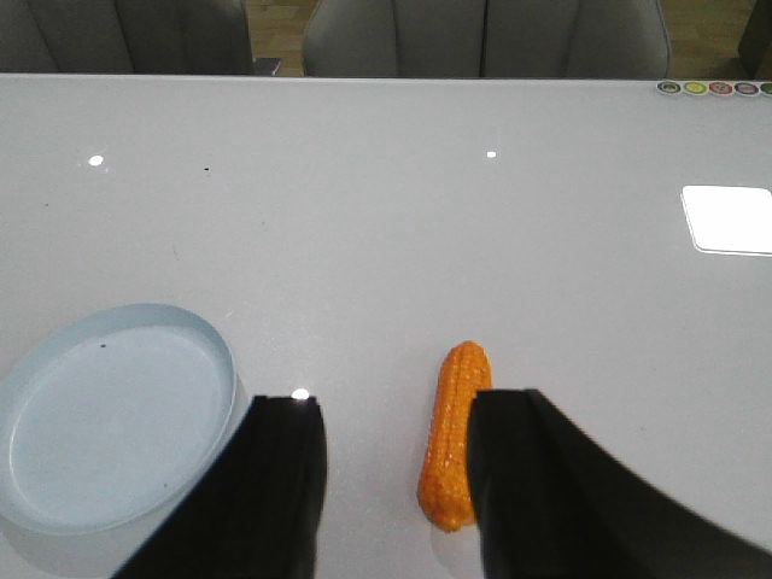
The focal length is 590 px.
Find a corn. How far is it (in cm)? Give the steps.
Position in the image: (465, 374)
Endpoints: (443, 529), (465, 341)
Apparent span = √((465 - 443)² + (529 - 341)²) = 189 px
Physical span ≈ 13.4 cm
Depth = focal length × physical span / apparent span = 590 × 13.4 / 189 = 41.8 cm
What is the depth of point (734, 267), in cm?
52.4
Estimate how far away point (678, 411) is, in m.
0.436
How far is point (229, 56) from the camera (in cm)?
94.3
